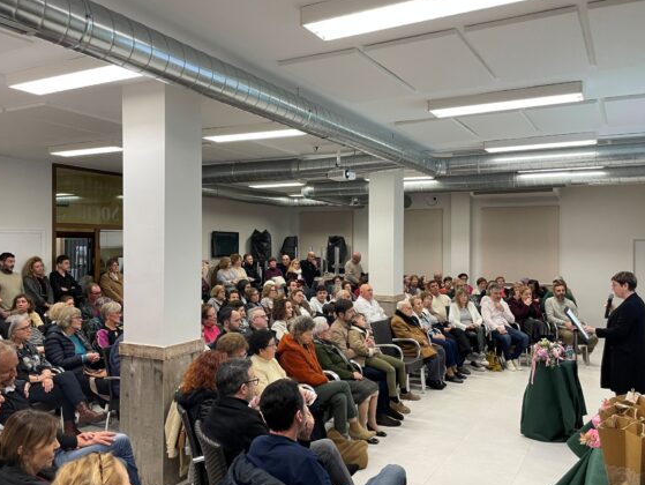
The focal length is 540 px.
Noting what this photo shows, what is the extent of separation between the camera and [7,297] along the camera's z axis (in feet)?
24.4

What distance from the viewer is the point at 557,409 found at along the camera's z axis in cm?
449

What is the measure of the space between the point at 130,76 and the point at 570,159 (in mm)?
5927

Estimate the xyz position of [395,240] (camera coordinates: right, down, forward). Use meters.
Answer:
(1.04, -0.02, 7.77)

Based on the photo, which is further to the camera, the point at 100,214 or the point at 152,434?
the point at 100,214

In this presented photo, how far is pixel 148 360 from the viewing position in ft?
12.5

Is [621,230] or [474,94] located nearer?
[474,94]

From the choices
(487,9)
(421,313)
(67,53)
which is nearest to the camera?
(487,9)

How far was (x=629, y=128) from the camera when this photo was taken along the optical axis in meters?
6.22

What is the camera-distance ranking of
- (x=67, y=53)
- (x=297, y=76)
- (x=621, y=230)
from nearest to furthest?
(x=67, y=53), (x=297, y=76), (x=621, y=230)

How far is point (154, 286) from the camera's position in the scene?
383 cm

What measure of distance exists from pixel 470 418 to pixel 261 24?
12.9 feet

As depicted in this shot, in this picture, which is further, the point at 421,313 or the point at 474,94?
the point at 421,313

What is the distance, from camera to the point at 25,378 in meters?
3.89

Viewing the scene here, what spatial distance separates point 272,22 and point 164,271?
1818mm

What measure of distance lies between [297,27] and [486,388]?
183 inches

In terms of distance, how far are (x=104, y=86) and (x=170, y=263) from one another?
1614 mm

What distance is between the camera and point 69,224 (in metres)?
8.81

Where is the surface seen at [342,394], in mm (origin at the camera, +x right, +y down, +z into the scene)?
(152, 1174, 4162)

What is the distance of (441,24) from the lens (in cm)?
325

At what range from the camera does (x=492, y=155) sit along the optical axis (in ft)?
25.4

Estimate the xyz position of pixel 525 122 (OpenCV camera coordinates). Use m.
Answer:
(2.18, -1.28, 5.84)

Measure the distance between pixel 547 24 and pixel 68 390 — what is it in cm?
421
